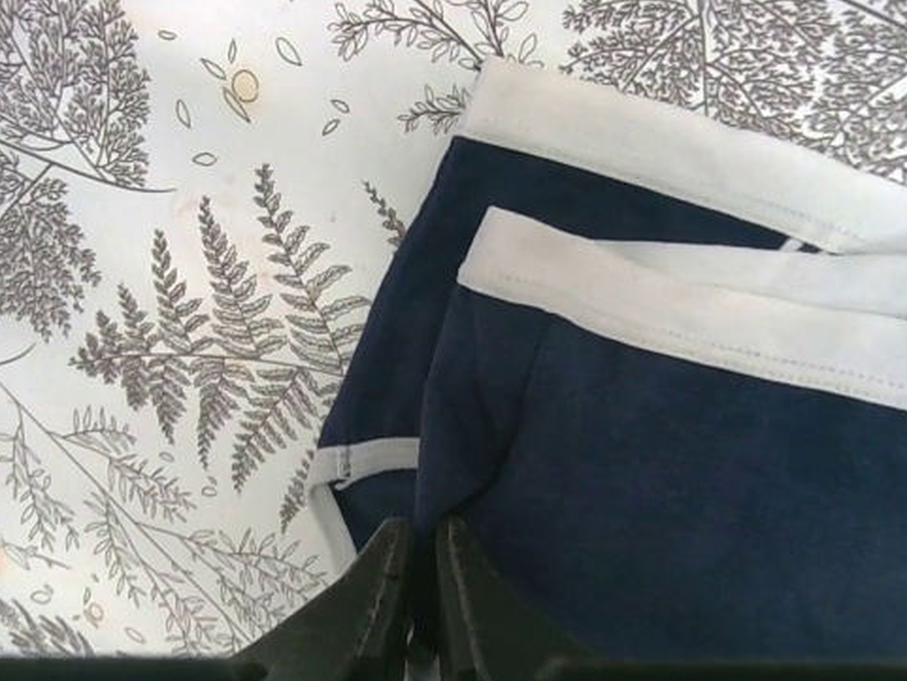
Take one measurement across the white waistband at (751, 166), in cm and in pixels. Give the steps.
True span: about 1.6 cm
Opposite edges: (736, 215), (761, 136)
Span in the image = sqrt((761 - 736)^2 + (215 - 136)^2) = 83 px
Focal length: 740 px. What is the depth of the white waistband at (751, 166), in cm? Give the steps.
Depth = focal length * true span / span in the image = 740 * 1.6 / 83 = 14.3 cm
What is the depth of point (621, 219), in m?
0.159
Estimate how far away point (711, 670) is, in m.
0.034
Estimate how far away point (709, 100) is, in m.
0.154
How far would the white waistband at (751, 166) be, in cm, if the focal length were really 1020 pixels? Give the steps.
Depth = focal length * true span / span in the image = 1020 * 1.6 / 83 = 19.7 cm
